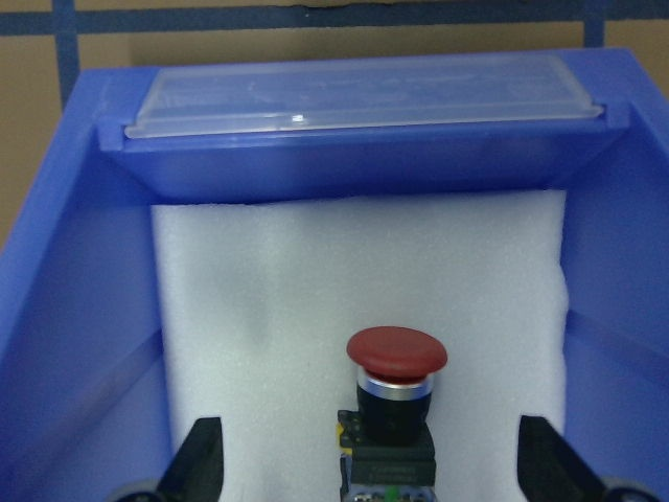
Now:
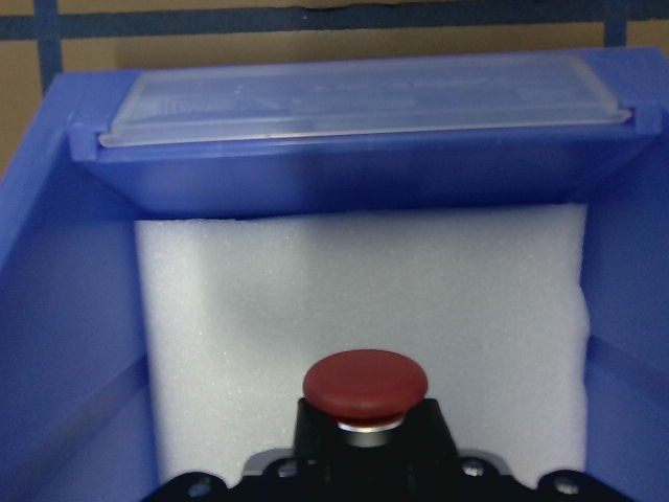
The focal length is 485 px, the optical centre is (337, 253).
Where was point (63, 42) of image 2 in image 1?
[79, 37]
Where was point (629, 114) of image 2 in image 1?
[602, 110]
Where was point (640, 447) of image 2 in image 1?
[610, 407]
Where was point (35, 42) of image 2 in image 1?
[52, 37]
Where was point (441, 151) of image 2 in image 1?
[434, 142]
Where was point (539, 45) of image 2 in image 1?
[525, 43]
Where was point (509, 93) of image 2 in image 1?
[495, 90]
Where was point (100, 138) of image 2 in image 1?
[126, 130]
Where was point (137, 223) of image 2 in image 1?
[154, 207]
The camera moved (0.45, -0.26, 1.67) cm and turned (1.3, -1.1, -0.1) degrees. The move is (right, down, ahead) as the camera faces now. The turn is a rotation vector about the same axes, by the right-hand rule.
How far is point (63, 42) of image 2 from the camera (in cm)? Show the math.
Match in image 1: (79, 37)
Lens distortion: small
With the camera's turn undone = (79, 37) rotated by (-1.3, 1.1, 0.1) degrees = (94, 52)
Disparity in x = 94 - 63 = 31 px
Pixels from centre = 94 - 337 = -243 px
Depth = (focal length * move right - pixels from centre * move ahead) / disparity = (485 * 0.45 - (-243) * 1.67) / 31 = (218.25 - (-405.81)) / 31 = 624.06 / 31 = 20.1 cm
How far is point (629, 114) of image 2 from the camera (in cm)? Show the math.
Match in image 1: (602, 110)
Lens distortion: small
With the camera's turn undone = (602, 110) rotated by (-1.3, 1.1, 0.1) degrees = (613, 121)
Disparity in x = 613 - 629 = -16 px
Pixels from centre = 613 - 337 = 276 px
Depth = (focal length * move right - pixels from centre * move ahead) / disparity = (485 * 0.45 - 276 * 1.67) / (-16) = (218.25 - 460.92) / (-16) = -242.67 / (-16) = 15.2 cm
